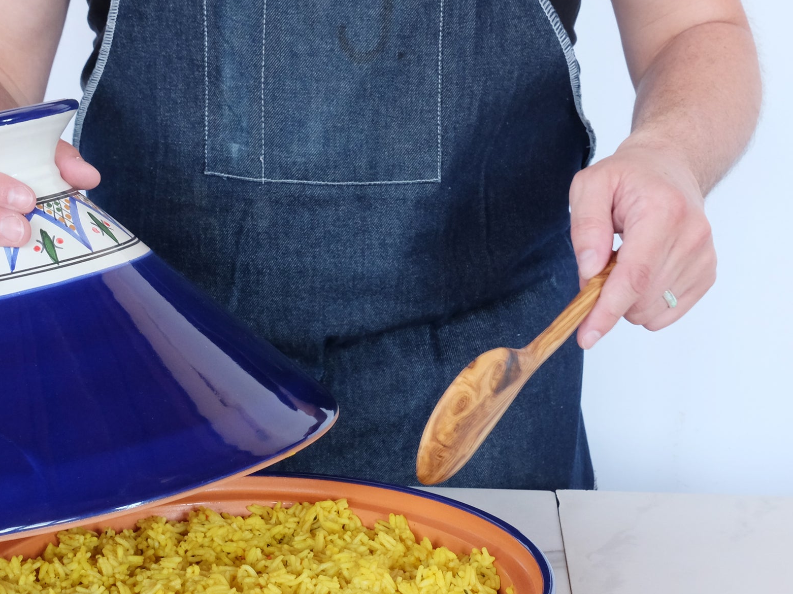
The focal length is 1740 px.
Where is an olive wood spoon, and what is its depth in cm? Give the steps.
Position in the image: (492, 389)
Edges: (415, 470), (614, 251)
Size in pixels = √((614 − 415)² + (470 − 251)²) = 296 px
True size ≈ 17.5 cm
Depth = focal length × true size ÷ size in pixels = 1740 × 17.5 ÷ 296 = 102.9 cm
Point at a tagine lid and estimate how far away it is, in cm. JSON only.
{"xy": [55, 380], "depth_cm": 93.3}
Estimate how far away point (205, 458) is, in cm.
92.5
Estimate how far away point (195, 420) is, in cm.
94.1
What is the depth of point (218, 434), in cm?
94.0
